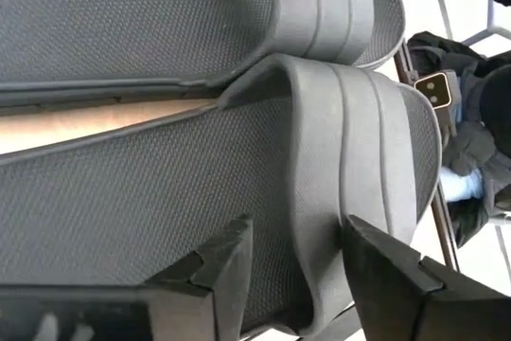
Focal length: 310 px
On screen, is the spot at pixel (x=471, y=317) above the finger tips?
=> No.
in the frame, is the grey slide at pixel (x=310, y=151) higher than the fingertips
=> Yes.
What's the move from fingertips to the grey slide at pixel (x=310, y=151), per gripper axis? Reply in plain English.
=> To get to the grey slide at pixel (x=310, y=151): 0.5 cm to the right, 2.6 cm up and 0.9 cm forward.
